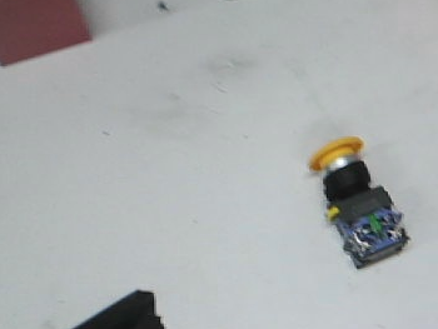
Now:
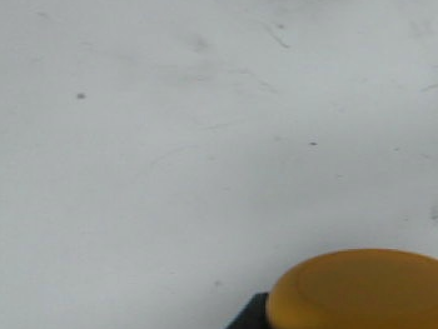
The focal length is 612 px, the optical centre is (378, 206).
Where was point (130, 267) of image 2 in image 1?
[145, 220]
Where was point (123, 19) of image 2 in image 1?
[129, 92]
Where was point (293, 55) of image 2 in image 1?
[229, 96]
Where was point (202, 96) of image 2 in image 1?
[179, 123]
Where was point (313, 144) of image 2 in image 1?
[248, 138]
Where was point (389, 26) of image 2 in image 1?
[281, 74]
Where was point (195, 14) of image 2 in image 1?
[170, 83]
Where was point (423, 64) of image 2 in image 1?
[304, 90]
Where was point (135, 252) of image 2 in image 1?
[148, 211]
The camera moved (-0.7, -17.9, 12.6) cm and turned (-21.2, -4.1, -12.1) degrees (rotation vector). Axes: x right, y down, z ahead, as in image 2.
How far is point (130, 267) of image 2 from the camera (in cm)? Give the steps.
In image 1: (145, 220)
Lens distortion: small
Corrected for the turn = (145, 220) rotated by (21.2, 4.1, 12.1) degrees = (205, -60)
Shift in y = -60 - 267 = -327 px
Pixels from centre = -60 - 206 = -266 px
Depth = (focal length × move down - pixels from centre × move ahead) / shift = (612 × (-17.9) - (-266) × 12.6) / (-327) = (-10954.8 - (-3351.6)) / (-327) = -7603.2 / (-327) = 23.3 cm
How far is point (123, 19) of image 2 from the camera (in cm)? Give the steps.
In image 1: (129, 92)
Lens distortion: small
Corrected for the turn = (129, 92) rotated by (21.2, 4.1, 12.1) degrees = (201, -220)
Shift in y = -220 - 19 = -239 px
Pixels from centre = -220 - 206 = -426 px
Depth = (focal length × move down - pixels from centre × move ahead) / shift = (612 × (-17.9) - (-426) × 12.6) / (-239) = (-10954.8 - (-5367.6)) / (-239) = -5587.2 / (-239) = 23.4 cm
